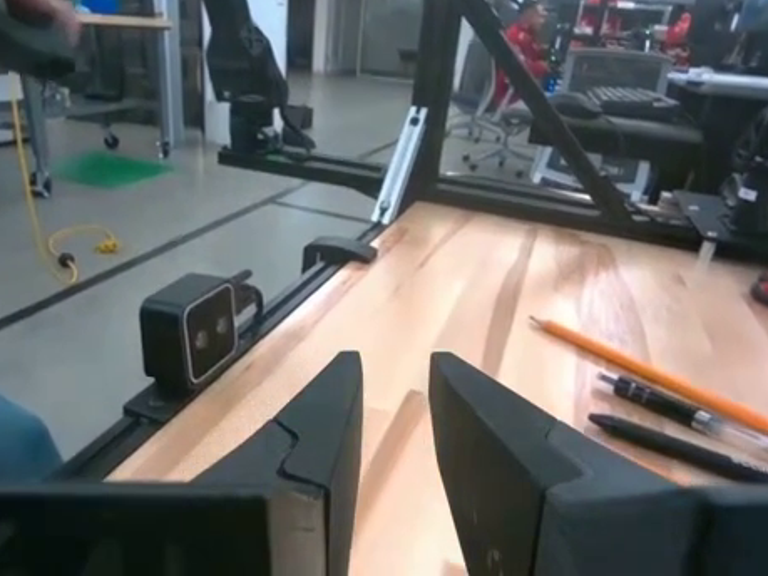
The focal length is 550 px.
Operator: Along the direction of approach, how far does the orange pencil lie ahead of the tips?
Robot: 0.169m
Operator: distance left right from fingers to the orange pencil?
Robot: right 0.207m
